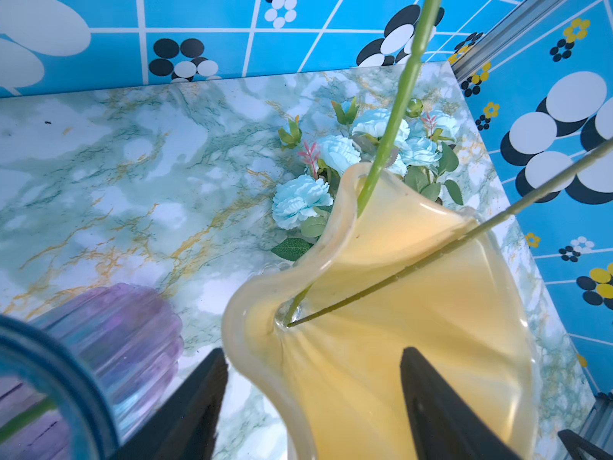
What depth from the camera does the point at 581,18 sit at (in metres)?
0.413

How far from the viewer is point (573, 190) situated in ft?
1.613

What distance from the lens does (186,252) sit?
0.281 meters

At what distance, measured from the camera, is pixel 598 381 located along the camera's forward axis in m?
0.562

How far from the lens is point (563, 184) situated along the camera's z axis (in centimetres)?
50.2

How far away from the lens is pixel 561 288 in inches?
22.07

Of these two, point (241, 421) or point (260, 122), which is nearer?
point (241, 421)

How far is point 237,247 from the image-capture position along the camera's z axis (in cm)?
30.3

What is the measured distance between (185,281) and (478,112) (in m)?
0.692

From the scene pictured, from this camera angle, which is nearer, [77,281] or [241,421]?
[77,281]

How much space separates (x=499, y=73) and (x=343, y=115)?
443 mm

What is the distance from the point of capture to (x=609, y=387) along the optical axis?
550 mm

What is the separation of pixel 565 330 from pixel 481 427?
692 mm

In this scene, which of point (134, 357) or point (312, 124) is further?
point (312, 124)

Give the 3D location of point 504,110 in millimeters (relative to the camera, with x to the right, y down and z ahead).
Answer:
(433, -244, 545)

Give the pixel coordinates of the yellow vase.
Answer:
(426, 319)

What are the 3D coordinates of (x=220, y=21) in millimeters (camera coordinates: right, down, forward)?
(-91, -207, 262)

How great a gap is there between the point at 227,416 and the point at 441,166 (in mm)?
401
